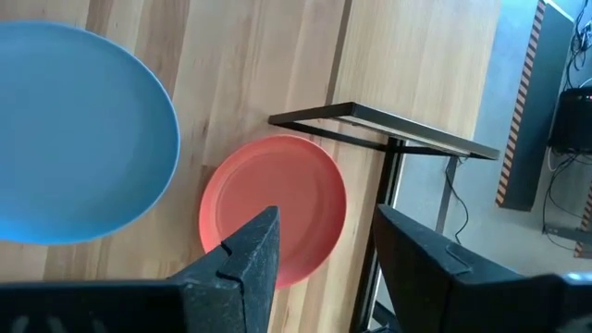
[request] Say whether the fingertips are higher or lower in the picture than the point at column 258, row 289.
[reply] The fingertips are higher in the picture.
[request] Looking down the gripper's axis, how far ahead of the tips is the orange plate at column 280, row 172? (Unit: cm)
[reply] The fingertips would come level with the orange plate at column 280, row 172 after a forward move of 27.2 centimeters.
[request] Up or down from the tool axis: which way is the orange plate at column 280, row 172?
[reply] In the end effector's frame, the vertical direction toward the orange plate at column 280, row 172 is down.
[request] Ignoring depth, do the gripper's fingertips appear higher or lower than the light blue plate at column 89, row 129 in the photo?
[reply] In the photo, the gripper's fingertips appear lower than the light blue plate at column 89, row 129.
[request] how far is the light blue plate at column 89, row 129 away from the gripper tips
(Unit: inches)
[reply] Measured from the fingertips, the light blue plate at column 89, row 129 is 11.9 inches away.
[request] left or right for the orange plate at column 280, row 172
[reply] To line up with the orange plate at column 280, row 172, the gripper must shift left.
